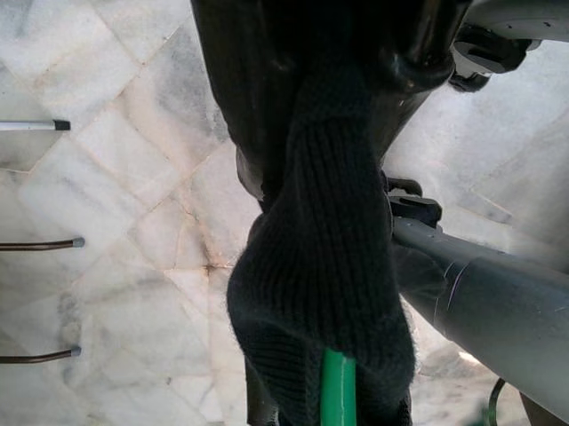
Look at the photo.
Prompt: How far away from the viewer does the spot at column 207, row 202 sit (inches)? No need to be exact.
Response: approx. 33 inches

Prompt: Which one is more distant from the lens: the spot at column 513, row 53 or the spot at column 188, row 323?
Response: the spot at column 188, row 323

Prompt: From the camera's point of view, which is nearer: the spot at column 421, row 383 or the spot at column 502, row 356?
Response: the spot at column 502, row 356

Prompt: Estimate the camera's range to the spot at column 231, row 376. In inches, please. No need to be exact.
Response: approx. 40 inches

Prompt: the camera and the spot at column 203, row 259 more than 20 inches apart? True or false?
Response: true

Prompt: How far apart, point to point, are the spot at column 421, row 383 and the spot at column 207, row 202 (inches)? No need to be exact.
Response: approx. 30 inches

Prompt: how far is it the spot at column 231, row 376 to the spot at column 513, row 53
In inches, please. No need to be exact.
Response: approx. 39 inches

Prompt: Estimate how far the spot at column 203, row 259 lies from the spot at column 502, row 356 in the physical scene. In inches, please. No need to be exact.
Response: approx. 30 inches

